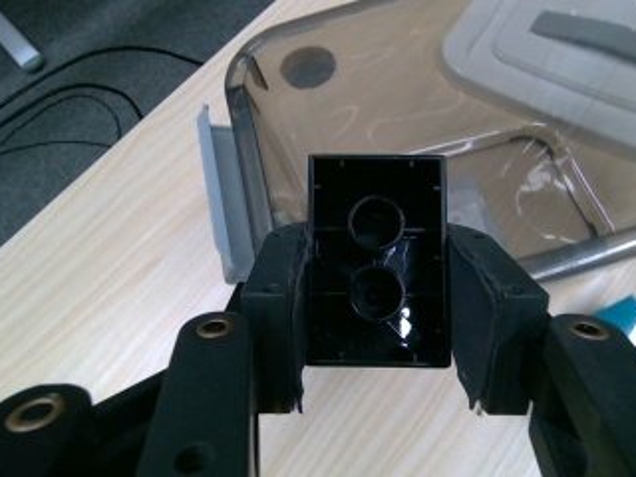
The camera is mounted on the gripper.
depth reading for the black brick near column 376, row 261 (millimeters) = 99
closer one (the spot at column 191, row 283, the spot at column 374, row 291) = spot at column 374, row 291
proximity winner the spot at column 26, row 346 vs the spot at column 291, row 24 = spot at column 291, row 24
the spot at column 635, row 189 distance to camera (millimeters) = 294
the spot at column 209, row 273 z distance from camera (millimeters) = 318
